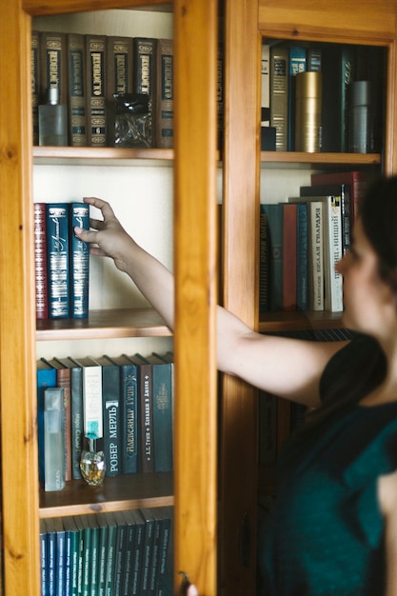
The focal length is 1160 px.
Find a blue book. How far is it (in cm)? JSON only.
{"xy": [128, 413], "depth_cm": 202.5}
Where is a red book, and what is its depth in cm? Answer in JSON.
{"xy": [40, 261], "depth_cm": 195.1}
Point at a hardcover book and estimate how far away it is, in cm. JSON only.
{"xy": [111, 416], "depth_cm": 202.3}
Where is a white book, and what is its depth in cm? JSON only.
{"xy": [330, 249], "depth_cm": 206.7}
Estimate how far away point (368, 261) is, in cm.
181.9
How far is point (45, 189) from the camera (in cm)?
190.8
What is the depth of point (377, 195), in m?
1.823
